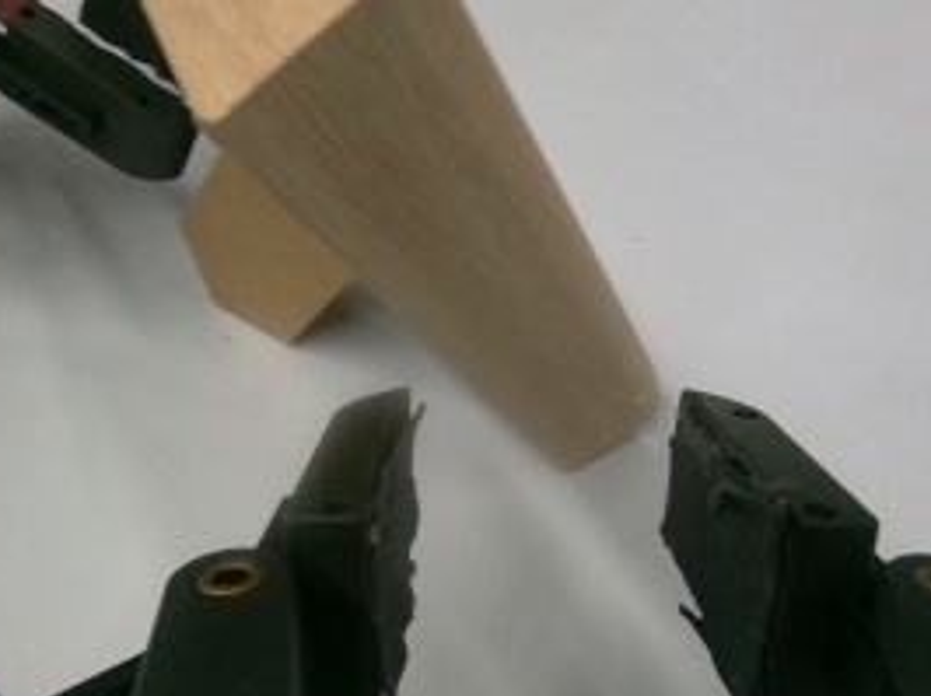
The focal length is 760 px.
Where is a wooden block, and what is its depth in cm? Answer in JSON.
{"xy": [348, 92], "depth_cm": 7.9}
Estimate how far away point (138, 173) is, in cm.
17.7
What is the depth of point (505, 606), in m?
0.160
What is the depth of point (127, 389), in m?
0.199
